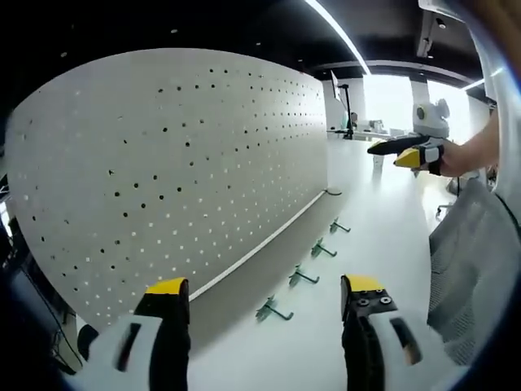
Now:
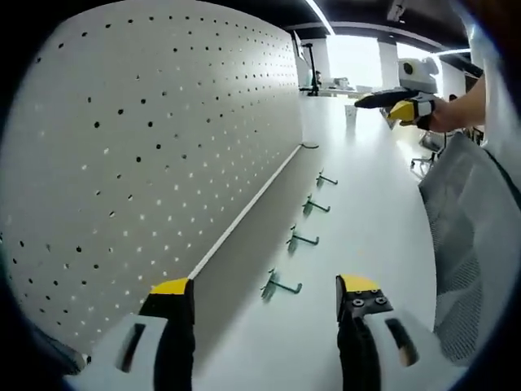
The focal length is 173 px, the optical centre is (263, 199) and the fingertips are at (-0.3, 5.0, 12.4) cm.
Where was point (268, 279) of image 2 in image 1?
[264, 304]
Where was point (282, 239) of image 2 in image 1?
[286, 274]
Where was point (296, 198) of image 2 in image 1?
[309, 239]
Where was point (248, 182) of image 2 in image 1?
[267, 221]
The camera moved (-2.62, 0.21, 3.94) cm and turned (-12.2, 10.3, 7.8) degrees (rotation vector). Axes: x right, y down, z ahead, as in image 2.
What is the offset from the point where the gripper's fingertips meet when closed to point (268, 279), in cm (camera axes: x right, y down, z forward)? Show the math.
Same point in image 1: (264, 304)
Lens distortion: too large to triangulate
Estimated depth ≈ 20.6 cm
Right of the camera ≈ 0.7 cm
Down from the camera ≈ 10.4 cm
Offset = (right, down, depth) - fingertips = (0.7, 10.4, 20.6) - (-0.3, 5.0, 12.4) = (1.0, 5.4, 8.2) cm
Between the fingers? no
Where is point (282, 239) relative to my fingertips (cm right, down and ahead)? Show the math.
Same point in image 1: (286, 274)
Lens distortion: too large to triangulate
Estimated depth ≈ 25.7 cm
Right of the camera ≈ 3.0 cm
Down from the camera ≈ 6.2 cm
Offset = (right, down, depth) - fingertips = (3.0, 6.2, 25.7) - (-0.3, 5.0, 12.4) = (3.3, 1.2, 13.3) cm
Between the fingers? no
